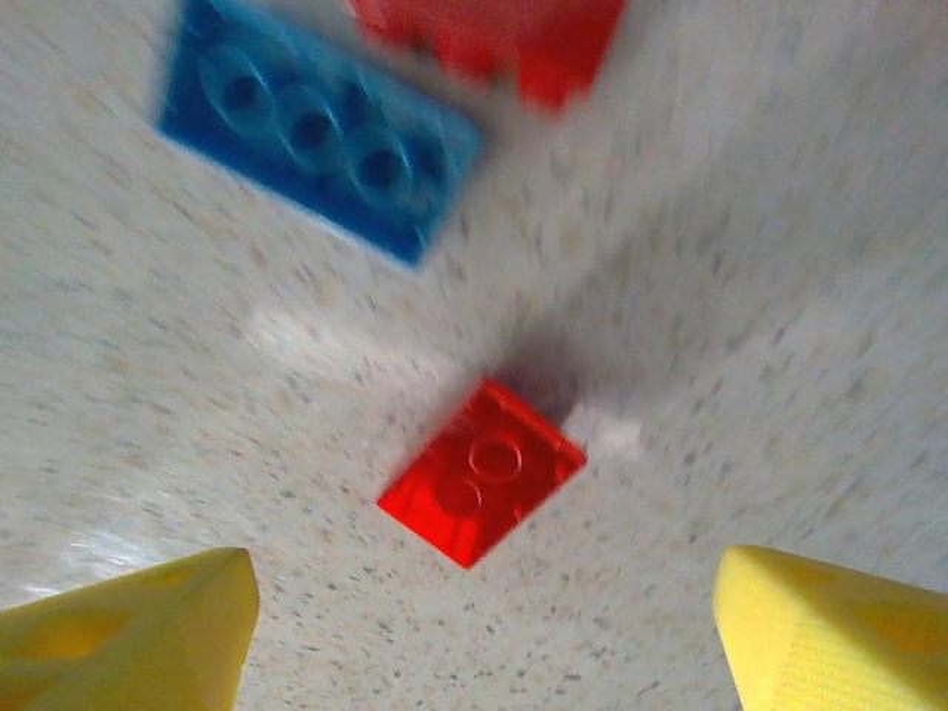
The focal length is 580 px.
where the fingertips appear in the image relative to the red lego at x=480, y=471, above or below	below
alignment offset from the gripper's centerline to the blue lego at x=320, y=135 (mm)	left 33, then up 61
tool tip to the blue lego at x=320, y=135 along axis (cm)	5.7
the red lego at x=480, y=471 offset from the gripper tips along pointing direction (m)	0.049
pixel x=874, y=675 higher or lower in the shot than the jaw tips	lower
